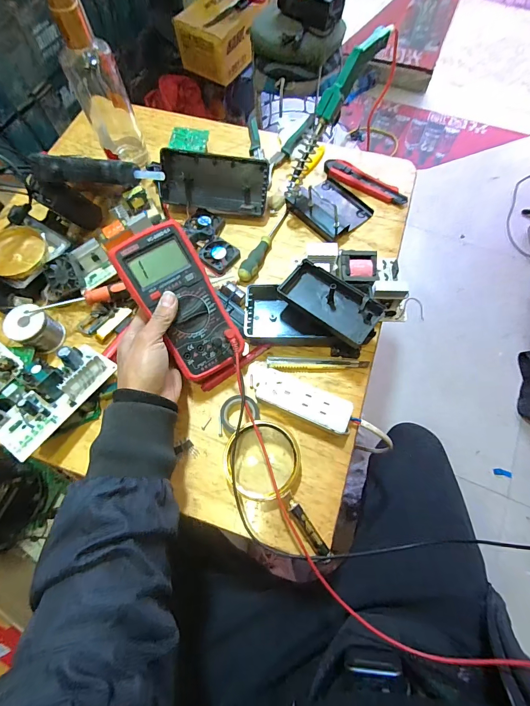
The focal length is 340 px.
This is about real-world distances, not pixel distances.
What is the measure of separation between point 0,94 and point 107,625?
4.326 feet

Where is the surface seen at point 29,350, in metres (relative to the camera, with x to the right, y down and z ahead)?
(-0.317, -0.004, 0.455)

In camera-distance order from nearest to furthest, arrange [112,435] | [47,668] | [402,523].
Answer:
[47,668]
[112,435]
[402,523]

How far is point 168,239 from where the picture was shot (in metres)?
0.395

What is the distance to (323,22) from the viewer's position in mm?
960

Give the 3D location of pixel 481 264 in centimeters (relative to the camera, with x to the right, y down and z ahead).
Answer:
(73.1, -29.7, 113.8)

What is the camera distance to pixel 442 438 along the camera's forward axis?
0.951 m

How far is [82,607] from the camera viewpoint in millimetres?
251

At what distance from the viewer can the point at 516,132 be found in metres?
1.346

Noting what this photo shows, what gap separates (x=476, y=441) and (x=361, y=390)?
0.697 metres

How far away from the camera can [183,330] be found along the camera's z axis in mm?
407

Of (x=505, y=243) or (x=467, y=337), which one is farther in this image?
(x=505, y=243)

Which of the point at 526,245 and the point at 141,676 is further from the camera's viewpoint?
the point at 526,245

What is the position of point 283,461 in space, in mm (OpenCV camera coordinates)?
(23, 133, 416)

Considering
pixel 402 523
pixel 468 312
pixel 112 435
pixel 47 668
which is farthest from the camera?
pixel 468 312

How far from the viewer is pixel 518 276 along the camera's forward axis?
1114mm

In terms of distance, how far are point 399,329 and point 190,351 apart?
2.544 ft

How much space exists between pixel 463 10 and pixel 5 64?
2385mm

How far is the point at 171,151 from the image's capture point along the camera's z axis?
0.523 m

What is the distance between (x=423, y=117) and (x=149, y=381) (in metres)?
1.641

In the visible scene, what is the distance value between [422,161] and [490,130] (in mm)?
318

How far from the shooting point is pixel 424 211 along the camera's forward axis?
1172mm

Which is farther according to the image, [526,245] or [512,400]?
[526,245]
